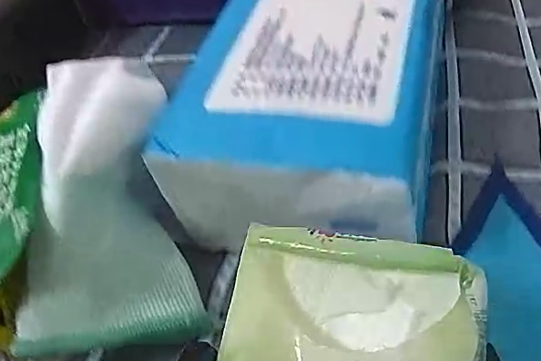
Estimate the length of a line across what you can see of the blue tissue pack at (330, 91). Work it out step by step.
Actual size ≈ 9.1 cm
Opposite edges: (176, 89), (435, 94)
Size in pixels = √((435 − 176)² + (94 − 89)²) = 259 px
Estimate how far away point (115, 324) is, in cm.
17.1
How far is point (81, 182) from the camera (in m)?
0.172
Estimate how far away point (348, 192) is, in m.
0.169
